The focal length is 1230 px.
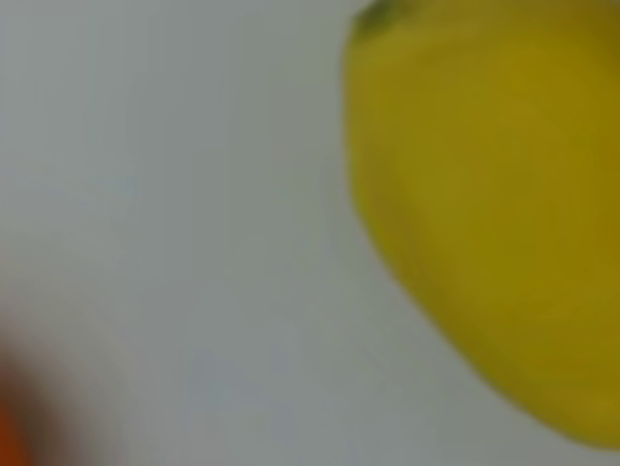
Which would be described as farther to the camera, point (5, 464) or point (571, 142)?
point (5, 464)

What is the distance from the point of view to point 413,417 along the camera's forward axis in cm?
25.7

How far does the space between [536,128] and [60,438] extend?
130 millimetres

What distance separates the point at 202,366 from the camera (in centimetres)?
25.2

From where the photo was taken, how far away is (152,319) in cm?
24.8

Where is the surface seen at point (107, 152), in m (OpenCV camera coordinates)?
(-0.039, -0.015, 0.236)

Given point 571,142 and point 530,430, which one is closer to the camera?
point 571,142

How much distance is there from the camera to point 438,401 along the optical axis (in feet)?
0.840

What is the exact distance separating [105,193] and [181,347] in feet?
0.118

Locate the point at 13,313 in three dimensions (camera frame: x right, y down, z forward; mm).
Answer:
(-60, 16, 247)

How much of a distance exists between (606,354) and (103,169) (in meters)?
0.103

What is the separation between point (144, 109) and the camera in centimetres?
23.3

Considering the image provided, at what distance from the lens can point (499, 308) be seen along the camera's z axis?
184 mm

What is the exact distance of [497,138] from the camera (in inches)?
7.00

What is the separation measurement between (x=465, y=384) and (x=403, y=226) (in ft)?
0.255

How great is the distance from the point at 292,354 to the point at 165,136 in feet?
0.171

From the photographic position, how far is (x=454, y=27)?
0.186 metres

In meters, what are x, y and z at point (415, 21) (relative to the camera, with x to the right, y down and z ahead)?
(0.016, -0.032, 0.190)

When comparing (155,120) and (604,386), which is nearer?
(604,386)

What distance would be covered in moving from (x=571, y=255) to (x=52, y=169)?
0.345 feet

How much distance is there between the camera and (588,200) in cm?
17.9
